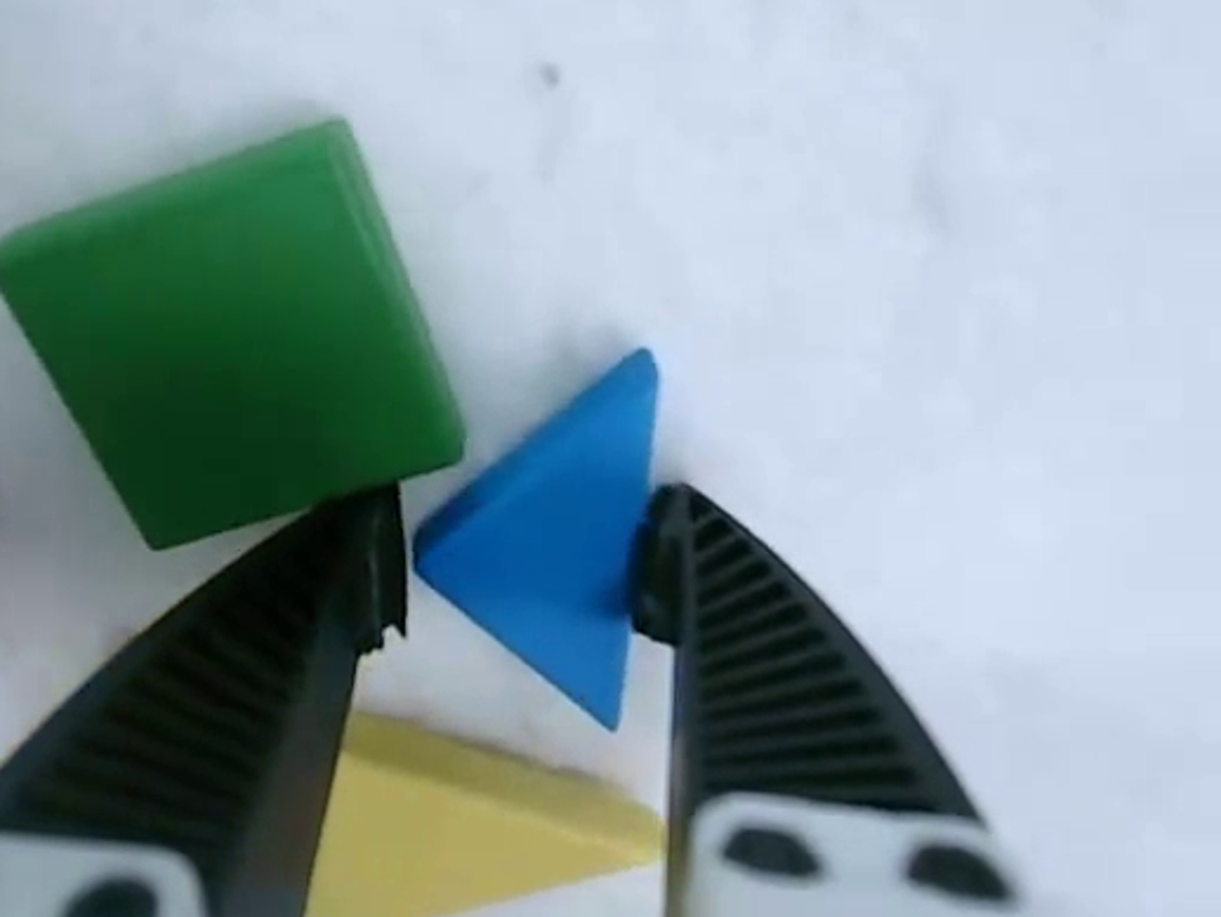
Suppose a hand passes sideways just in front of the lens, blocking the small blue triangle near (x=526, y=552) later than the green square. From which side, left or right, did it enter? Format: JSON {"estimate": "left"}
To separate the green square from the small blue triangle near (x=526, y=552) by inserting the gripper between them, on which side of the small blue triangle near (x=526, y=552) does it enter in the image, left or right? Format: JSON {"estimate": "left"}
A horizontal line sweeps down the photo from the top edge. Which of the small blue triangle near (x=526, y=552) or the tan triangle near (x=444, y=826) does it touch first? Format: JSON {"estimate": "the small blue triangle"}
